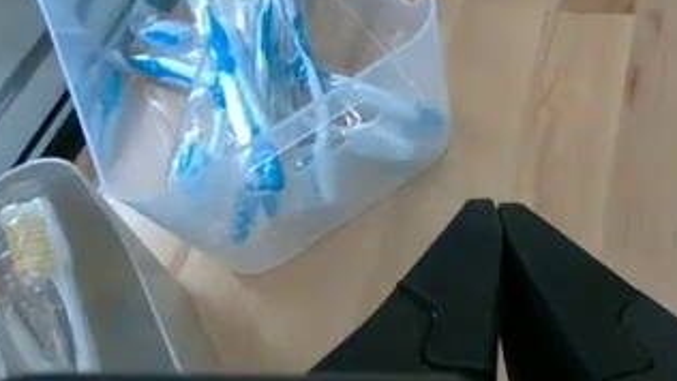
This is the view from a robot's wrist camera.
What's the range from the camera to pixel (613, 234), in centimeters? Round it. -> 27 centimeters
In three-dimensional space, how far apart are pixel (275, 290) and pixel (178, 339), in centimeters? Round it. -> 6 centimeters
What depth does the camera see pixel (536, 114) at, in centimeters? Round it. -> 31 centimeters
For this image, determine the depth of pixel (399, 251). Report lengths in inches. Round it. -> 12 inches
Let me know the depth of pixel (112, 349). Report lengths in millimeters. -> 259 millimeters
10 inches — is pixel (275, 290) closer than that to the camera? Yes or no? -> no
